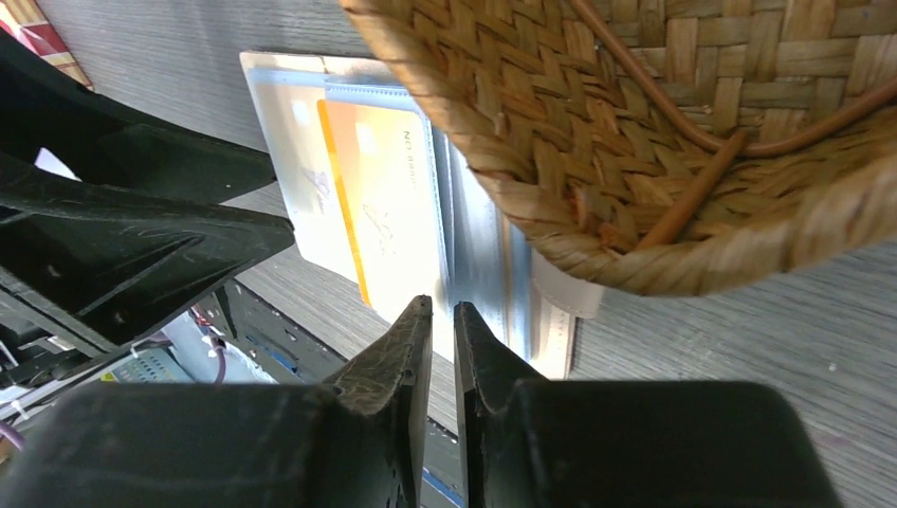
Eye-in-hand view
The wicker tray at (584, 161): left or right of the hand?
right

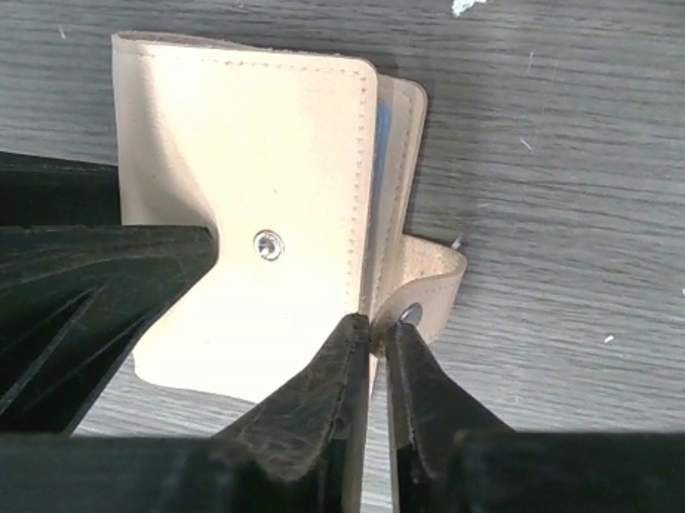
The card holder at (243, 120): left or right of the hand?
left

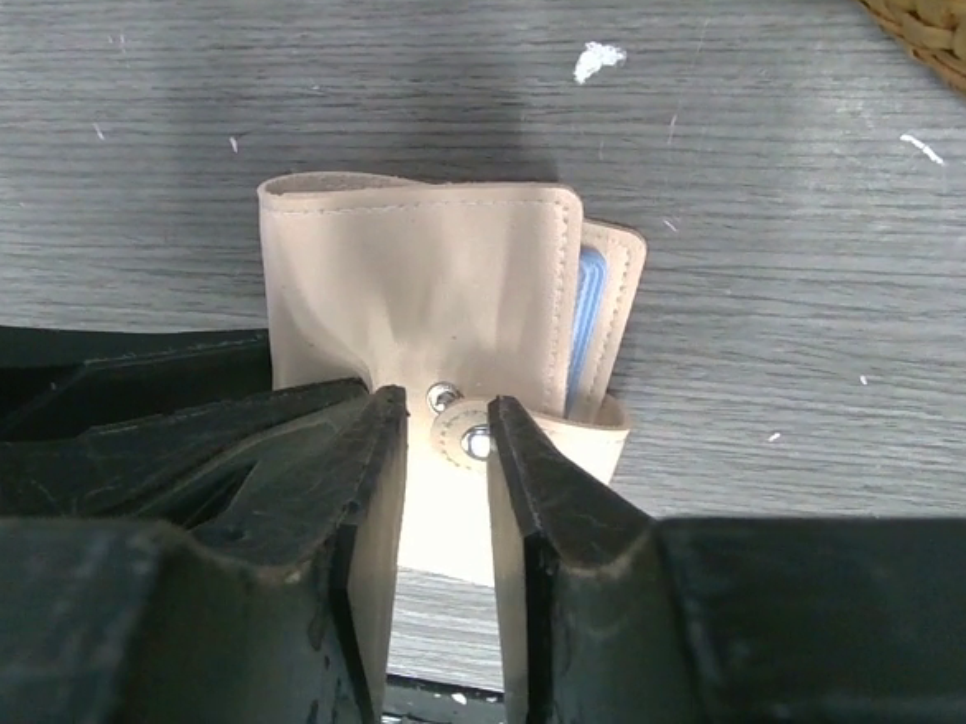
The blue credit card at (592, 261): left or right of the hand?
right

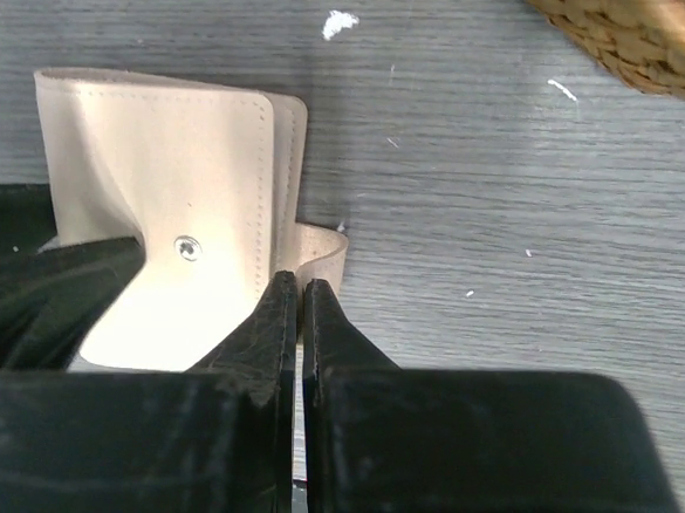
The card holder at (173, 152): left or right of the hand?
left

